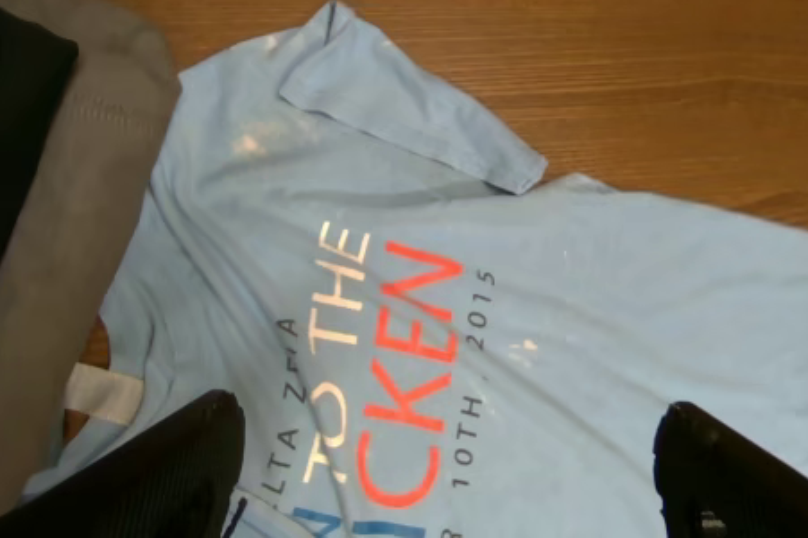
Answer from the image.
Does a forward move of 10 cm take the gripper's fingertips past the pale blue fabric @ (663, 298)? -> No
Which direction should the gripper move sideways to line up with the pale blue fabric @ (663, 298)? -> Right
